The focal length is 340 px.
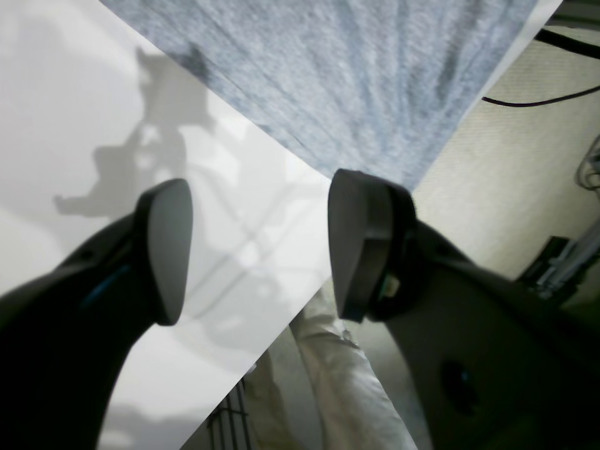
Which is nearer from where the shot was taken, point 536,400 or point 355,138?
point 536,400

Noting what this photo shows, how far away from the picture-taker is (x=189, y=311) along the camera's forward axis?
32.9 cm

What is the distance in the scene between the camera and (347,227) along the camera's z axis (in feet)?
0.32

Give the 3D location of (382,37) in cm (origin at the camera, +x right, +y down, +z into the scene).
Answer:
(5.5, -12.7, 23.7)

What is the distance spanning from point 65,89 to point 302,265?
233mm

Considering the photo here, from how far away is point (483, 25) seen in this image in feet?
0.84

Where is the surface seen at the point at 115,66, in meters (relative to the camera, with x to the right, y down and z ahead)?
(-0.117, -0.101, 0.205)

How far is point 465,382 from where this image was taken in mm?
70

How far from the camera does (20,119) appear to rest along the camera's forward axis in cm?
20.7

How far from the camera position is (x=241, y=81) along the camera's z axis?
228 millimetres

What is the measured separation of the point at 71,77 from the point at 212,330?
258 millimetres

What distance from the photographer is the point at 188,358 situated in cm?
36.5

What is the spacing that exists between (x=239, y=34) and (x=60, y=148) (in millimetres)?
146

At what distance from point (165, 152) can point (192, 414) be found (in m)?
0.35

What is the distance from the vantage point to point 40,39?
0.618ft

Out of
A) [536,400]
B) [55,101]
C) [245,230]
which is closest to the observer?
[536,400]

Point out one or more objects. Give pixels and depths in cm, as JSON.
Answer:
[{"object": "t-shirt", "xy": [362, 75], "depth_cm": 24.7}]

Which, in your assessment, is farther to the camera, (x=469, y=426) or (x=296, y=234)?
(x=296, y=234)
